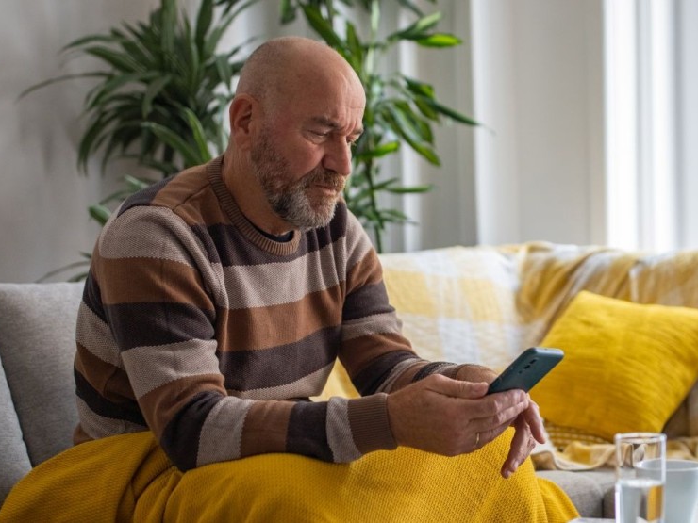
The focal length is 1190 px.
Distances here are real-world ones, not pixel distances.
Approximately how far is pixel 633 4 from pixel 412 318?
135 cm

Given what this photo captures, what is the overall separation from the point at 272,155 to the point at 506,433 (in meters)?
0.49

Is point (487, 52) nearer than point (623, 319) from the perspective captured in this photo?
No

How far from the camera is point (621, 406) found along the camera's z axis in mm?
2336

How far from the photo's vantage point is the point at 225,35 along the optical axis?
10.3 ft

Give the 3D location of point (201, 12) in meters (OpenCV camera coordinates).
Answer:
(-0.34, -0.57, 2.78)

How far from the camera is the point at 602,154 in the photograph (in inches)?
126

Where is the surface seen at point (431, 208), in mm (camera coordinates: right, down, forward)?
(248, -159, 3572)

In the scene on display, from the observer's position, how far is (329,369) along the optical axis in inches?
70.6

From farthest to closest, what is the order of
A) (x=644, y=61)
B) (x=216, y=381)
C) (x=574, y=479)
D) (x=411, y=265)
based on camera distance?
(x=644, y=61), (x=411, y=265), (x=574, y=479), (x=216, y=381)

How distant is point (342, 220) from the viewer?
1803 millimetres

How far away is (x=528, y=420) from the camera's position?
1.55m

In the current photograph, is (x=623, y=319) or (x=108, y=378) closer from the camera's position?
(x=108, y=378)

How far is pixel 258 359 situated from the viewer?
163 cm

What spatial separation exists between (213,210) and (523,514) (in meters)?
0.58

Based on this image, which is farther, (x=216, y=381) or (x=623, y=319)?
(x=623, y=319)

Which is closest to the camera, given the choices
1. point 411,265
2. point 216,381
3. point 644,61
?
point 216,381

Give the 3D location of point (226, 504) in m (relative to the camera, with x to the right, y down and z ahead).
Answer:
(-0.14, 0.28, 1.39)

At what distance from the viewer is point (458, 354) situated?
2538 mm

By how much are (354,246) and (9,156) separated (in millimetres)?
1183

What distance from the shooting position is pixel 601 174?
3.21 metres

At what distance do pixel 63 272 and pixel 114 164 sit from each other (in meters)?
0.31

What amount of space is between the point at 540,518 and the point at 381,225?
159cm
